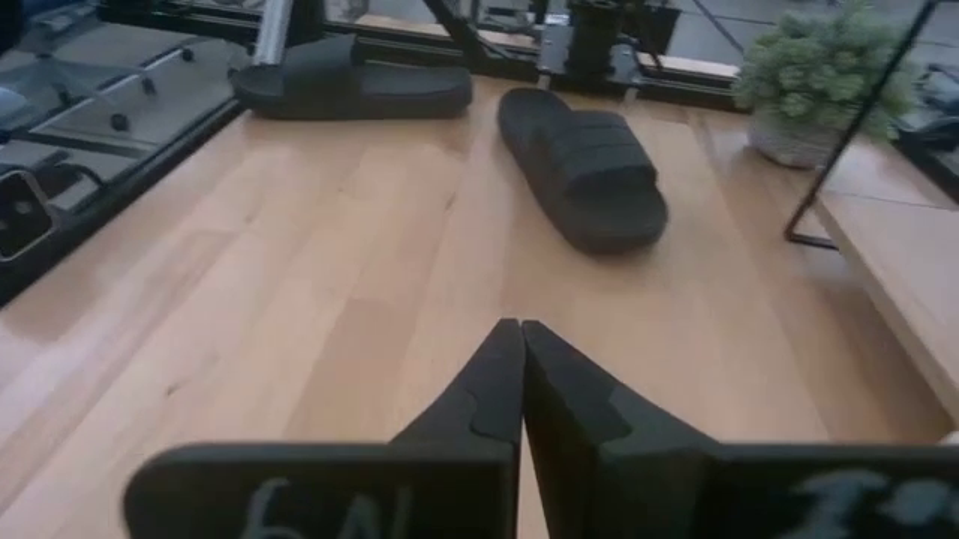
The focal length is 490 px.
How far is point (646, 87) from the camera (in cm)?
59.0
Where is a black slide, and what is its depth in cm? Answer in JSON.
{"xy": [577, 150], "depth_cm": 36.7}
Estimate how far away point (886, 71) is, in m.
0.316
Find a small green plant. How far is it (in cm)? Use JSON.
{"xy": [814, 65], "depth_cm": 41.2}
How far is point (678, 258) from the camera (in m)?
0.366
